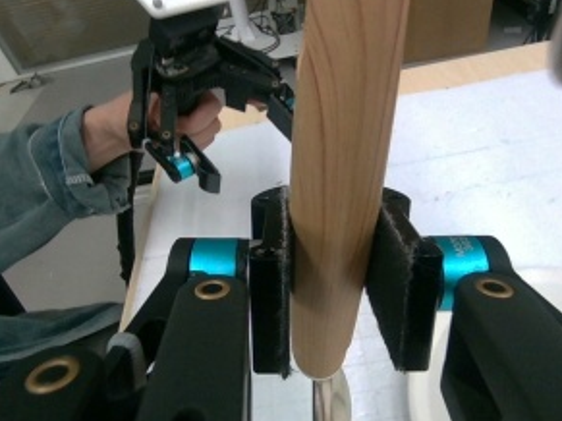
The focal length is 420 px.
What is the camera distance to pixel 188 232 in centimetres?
43.1

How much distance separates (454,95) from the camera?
520 millimetres

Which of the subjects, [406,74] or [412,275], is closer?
[412,275]

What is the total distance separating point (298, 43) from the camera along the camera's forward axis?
2.005 m

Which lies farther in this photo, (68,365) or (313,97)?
(313,97)

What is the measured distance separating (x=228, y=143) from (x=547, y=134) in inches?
14.18

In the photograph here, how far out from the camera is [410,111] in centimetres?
51.2

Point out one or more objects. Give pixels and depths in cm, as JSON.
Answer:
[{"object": "handle", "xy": [352, 120], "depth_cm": 7.5}]

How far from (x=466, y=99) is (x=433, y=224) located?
217 millimetres

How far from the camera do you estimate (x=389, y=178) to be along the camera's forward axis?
0.433 m

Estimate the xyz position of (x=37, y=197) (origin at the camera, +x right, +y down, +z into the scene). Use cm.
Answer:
(-24.0, -1.2, 41.3)

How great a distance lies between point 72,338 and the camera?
0.428 meters

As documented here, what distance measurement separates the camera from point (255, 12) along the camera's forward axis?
2.315 m

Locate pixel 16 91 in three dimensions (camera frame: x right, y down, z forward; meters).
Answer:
(-1.554, -0.698, 2.451)

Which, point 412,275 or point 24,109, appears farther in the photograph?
point 24,109

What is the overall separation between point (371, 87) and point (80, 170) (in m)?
0.399

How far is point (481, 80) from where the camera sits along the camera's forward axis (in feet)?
1.796

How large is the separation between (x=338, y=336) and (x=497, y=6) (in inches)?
95.86
